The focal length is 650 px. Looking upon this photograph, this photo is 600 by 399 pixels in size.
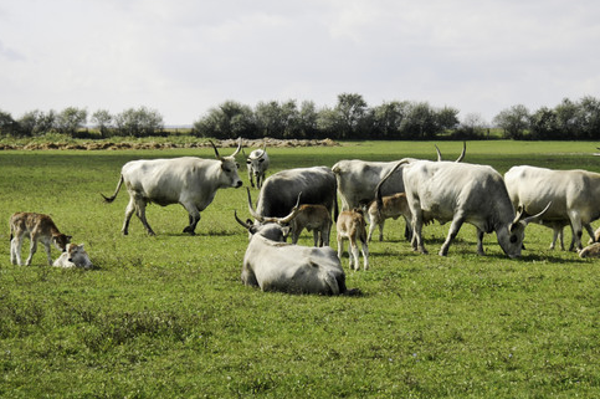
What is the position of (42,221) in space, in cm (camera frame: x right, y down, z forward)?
(-672, 59, 1702)

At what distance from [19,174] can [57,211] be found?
21621 millimetres

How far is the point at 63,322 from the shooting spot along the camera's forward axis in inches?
457

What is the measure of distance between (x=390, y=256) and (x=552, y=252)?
489 cm

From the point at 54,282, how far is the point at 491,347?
9.83 meters

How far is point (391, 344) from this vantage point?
10334 millimetres

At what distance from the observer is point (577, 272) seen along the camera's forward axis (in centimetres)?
1554

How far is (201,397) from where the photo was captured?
8.47 meters

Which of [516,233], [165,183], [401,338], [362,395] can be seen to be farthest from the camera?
[165,183]

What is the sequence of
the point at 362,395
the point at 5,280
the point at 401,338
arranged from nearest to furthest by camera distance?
1. the point at 362,395
2. the point at 401,338
3. the point at 5,280

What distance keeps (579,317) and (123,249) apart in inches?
520

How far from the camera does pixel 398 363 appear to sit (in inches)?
376

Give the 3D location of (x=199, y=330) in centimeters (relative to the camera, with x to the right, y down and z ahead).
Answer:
(-174, 226, 1112)

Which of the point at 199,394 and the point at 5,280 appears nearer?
the point at 199,394

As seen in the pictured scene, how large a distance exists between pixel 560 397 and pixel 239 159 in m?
55.5

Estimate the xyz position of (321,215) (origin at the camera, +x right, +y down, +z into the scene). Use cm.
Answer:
(57, 44, 1742)

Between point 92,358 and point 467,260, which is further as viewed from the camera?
point 467,260

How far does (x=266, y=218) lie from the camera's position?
17236 mm

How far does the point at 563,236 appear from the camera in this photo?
20.7 m

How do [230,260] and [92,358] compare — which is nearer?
[92,358]

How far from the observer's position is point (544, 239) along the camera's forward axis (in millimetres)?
22392

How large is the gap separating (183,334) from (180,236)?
11.8 meters

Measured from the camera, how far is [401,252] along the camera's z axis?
18915 mm
